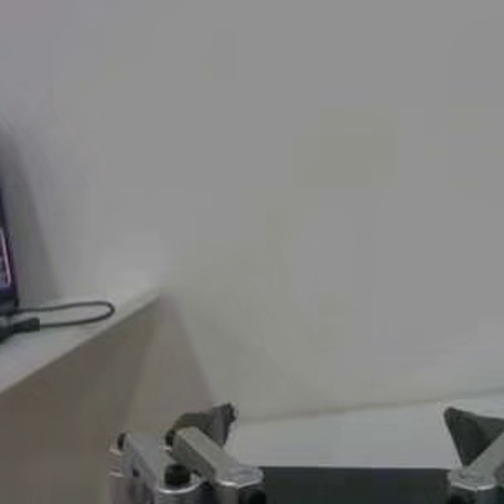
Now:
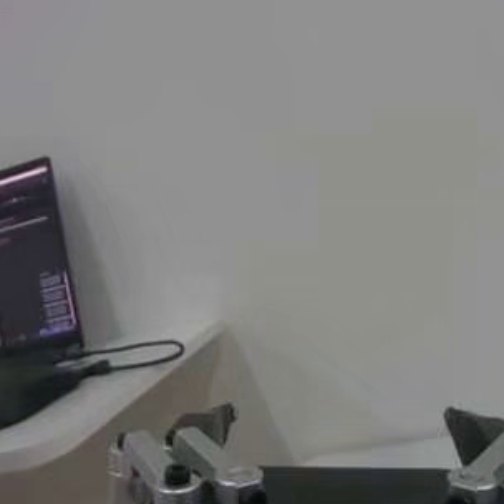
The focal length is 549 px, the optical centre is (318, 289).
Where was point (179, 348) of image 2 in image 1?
[110, 310]
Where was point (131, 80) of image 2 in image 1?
[78, 37]
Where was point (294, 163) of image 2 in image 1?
[238, 134]
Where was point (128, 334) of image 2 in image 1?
[64, 294]
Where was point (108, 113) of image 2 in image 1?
[53, 69]
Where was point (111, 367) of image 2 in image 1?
[41, 324]
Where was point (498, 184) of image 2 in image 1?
[434, 168]
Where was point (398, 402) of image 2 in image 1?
[328, 373]
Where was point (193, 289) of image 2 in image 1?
[132, 253]
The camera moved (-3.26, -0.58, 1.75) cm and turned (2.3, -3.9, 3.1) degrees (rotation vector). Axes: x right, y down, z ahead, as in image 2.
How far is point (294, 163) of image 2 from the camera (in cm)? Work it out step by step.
Match in image 1: (238, 134)
Lens distortion: small
Corrected for the turn = (238, 134) rotated by (-2.3, 3.9, -3.1) degrees = (269, 162)
Parallax in x = 269 - 294 = -25 px
Pixels from centre = 269 - 318 = -49 px
Depth = (focal length * move right - pixels from centre * move ahead) / parallax = (549 * (-3.26) - (-49) * 1.75) / (-25) = (-1789.74 - (-85.75)) / (-25) = -1703.99 / (-25) = 68.2 cm
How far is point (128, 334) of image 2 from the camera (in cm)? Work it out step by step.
Match in image 1: (64, 294)
Lens distortion: small
Corrected for the turn = (64, 294) rotated by (-2.3, 3.9, -3.1) degrees = (109, 328)
Parallax in x = 109 - 128 = -19 px
Pixels from centre = 109 - 318 = -209 px
Depth = (focal length * move right - pixels from centre * move ahead) / parallax = (549 * (-3.26) - (-209) * 1.75) / (-19) = (-1789.74 - (-365.75)) / (-19) = -1423.99 / (-19) = 74.9 cm
